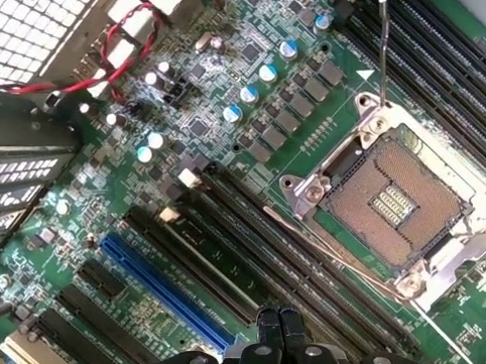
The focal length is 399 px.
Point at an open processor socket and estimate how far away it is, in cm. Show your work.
Pixel: (395, 203)
Endpoints: (361, 241), (450, 144)
Size in the image = √((450 − 361)² + (241 − 144)²) = 132 px
True size ≈ 6.6 cm
Distance = focal length × true size ÷ size in the image = 399 × 6.6 ÷ 132 = 19.9 cm
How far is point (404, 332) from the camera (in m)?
0.204
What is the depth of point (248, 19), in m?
0.198
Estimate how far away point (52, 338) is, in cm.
21.9
